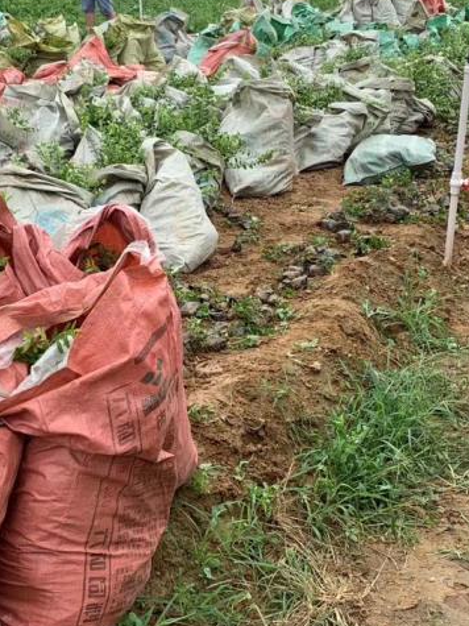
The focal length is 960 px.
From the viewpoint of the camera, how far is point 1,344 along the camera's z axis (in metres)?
2.21

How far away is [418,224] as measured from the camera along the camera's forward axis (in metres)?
5.13

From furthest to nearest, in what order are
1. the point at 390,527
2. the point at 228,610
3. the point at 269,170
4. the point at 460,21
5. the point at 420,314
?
the point at 460,21 → the point at 269,170 → the point at 420,314 → the point at 390,527 → the point at 228,610

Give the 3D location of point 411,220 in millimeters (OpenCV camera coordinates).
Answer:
(943, -490, 5178)

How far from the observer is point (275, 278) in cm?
437

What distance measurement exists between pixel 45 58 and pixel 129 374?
6082 millimetres

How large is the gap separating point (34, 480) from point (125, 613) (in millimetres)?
448

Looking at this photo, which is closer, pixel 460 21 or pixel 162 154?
pixel 162 154

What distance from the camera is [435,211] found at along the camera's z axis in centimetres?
537

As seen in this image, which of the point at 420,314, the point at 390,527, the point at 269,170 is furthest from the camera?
the point at 269,170

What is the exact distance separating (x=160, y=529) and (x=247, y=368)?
112 cm

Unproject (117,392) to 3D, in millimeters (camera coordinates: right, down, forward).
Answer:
(-254, 172, 2071)

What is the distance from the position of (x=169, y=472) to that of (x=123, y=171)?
7.89ft

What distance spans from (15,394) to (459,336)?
102 inches

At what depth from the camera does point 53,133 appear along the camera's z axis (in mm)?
5128

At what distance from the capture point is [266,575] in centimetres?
266

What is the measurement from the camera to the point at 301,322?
3809 millimetres

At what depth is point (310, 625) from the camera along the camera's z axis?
8.30 ft

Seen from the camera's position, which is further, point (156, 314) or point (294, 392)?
point (294, 392)

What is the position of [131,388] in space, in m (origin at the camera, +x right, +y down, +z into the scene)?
(-0.23, 0.17, 2.09)

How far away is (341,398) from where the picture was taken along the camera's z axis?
342cm

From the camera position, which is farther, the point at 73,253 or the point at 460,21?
the point at 460,21

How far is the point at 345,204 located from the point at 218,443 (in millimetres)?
2536
